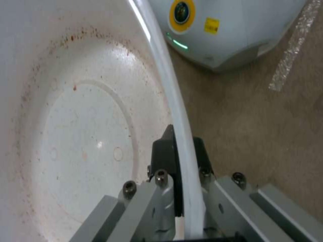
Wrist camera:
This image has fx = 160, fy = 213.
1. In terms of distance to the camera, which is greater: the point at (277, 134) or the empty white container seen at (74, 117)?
point at (277, 134)
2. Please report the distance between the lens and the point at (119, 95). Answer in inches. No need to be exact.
7
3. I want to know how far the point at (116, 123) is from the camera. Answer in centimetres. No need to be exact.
18
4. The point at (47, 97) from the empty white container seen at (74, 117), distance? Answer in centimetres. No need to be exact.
4
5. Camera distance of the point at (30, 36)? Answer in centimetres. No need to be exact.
17
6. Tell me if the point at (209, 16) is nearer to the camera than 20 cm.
No
